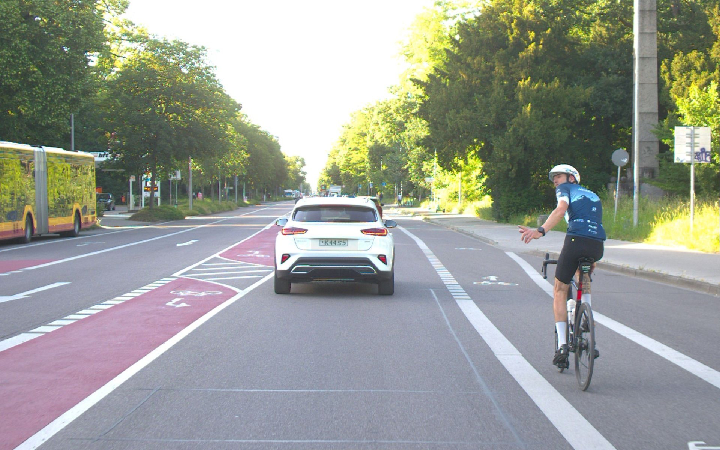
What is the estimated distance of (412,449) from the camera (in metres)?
7.78

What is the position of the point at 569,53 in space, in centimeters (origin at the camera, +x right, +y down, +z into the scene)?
(1053, -826, 6400)

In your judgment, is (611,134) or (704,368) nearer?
(704,368)

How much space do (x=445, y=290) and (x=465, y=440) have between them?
523 inches

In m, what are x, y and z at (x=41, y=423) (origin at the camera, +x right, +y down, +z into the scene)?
(-2.10, 1.34, 8.51)

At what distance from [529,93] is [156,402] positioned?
2050 inches

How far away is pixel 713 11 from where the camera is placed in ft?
197

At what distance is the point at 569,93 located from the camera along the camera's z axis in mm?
61584

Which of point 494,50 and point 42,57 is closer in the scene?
point 42,57

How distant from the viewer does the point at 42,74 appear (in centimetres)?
5412

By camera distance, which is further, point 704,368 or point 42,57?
point 42,57

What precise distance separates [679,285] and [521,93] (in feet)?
126

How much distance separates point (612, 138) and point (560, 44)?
5.33 meters

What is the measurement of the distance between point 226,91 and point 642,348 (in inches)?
2642

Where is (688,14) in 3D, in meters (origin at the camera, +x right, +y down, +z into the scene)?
(17.45, -10.81, 67.70)

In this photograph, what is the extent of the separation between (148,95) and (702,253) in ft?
163

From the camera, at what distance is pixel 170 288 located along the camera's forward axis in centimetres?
2072

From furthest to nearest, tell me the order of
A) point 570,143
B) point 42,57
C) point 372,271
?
point 570,143 > point 42,57 > point 372,271

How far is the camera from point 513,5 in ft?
215

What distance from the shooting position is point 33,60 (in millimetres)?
53324

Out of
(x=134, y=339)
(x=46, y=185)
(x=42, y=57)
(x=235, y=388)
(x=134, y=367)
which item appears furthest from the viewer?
(x=42, y=57)

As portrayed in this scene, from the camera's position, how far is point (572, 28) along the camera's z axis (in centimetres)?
6501

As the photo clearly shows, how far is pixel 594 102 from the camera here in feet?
200
